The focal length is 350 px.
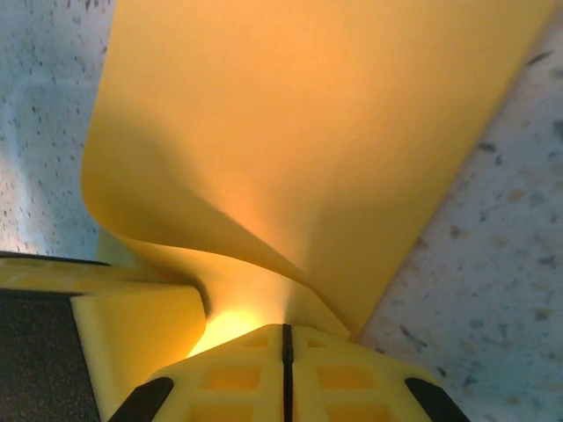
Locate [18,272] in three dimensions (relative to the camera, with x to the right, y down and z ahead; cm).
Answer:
(-6.7, 1.5, 8.6)

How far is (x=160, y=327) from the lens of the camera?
0.09 meters

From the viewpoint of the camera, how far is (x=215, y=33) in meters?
0.08

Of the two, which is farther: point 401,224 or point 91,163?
point 91,163

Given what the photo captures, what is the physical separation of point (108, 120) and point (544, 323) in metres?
0.12

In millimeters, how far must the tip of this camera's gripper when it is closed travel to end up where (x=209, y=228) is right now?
38

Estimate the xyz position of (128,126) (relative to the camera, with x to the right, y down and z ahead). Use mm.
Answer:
(-47, -27, 104)

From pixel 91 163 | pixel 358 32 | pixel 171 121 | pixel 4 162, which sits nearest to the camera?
pixel 358 32

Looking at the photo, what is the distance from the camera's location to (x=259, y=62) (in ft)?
0.25

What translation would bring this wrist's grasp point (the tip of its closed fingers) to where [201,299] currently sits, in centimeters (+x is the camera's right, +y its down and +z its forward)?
(-2.6, -0.9, 1.1)

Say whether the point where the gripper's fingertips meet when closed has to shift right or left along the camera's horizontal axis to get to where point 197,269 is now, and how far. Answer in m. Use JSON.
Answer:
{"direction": "left", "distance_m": 0.027}

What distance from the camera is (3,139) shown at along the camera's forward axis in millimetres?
147

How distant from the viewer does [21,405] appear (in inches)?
2.58

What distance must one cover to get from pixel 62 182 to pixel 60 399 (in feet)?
0.30

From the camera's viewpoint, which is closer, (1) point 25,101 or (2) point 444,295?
(2) point 444,295

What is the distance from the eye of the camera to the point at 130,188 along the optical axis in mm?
111

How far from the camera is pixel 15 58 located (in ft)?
0.41

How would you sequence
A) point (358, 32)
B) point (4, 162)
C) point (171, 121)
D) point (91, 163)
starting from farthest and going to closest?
point (4, 162) > point (91, 163) > point (171, 121) > point (358, 32)

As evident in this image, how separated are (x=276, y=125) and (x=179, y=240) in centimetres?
5.0

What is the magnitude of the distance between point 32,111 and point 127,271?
0.07 metres

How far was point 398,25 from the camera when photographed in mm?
61

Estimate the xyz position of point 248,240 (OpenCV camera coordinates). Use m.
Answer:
(-0.009, 0.007, 0.091)

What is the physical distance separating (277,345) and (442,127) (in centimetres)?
5.5

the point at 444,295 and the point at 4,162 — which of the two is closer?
the point at 444,295

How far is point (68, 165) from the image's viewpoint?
0.13 metres

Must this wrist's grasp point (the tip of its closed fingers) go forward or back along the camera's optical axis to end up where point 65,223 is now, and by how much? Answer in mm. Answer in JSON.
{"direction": "forward", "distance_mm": 47}
